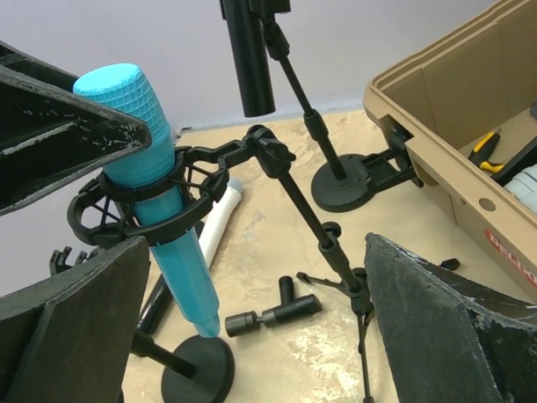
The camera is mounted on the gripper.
Find the left/right offset of the black mic relative to the tips of the gripper. I need it in cm. Roughly is fine. Answer: 1cm left
Can you tell me the distance from the gripper's fingers to the microphone at column 114, row 85? I need it in cm. Roughly is fine. Answer: 11cm
Along the viewing direction, how far away is the black mic? I need it in cm. Roughly is fine. Answer: 38cm
